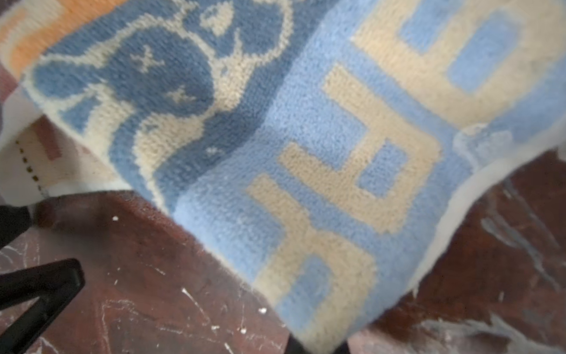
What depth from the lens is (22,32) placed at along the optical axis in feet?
0.32

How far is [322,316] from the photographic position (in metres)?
0.07

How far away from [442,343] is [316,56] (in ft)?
0.32

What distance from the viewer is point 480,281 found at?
8.9 cm

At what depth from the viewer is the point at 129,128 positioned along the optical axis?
0.09 m

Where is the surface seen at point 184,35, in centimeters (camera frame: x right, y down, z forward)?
(-3.1, -4.3, 9.6)

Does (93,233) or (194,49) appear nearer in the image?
(194,49)

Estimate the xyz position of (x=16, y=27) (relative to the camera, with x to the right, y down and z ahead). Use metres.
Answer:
(-0.082, -0.044, 0.098)

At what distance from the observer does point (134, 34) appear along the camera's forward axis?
96 mm

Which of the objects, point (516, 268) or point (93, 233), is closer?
point (516, 268)

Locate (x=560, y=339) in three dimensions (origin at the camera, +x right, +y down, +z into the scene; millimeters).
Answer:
(83, 45, 82)

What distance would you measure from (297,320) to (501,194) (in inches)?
2.69

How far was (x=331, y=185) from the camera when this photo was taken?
0.08 meters

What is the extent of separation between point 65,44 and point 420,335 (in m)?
0.14

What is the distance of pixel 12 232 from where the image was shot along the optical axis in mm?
178

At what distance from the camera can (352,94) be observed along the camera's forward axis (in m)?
0.08

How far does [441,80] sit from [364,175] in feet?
0.11

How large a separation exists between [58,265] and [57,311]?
0.75 inches

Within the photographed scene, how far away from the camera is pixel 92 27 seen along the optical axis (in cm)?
9.6

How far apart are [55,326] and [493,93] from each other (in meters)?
0.24

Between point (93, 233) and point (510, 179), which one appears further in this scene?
point (93, 233)
